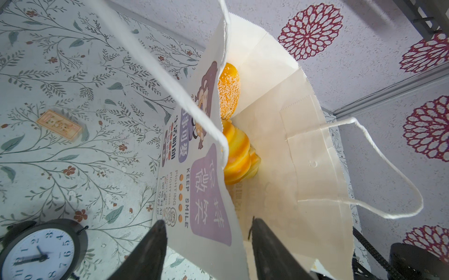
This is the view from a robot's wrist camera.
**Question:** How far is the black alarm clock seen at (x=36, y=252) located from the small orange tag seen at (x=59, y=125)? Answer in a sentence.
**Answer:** They're about 7.3 inches apart.

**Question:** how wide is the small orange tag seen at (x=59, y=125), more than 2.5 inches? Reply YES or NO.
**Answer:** NO

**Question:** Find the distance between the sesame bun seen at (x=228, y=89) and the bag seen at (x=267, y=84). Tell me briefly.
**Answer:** Approximately 2.3 inches.

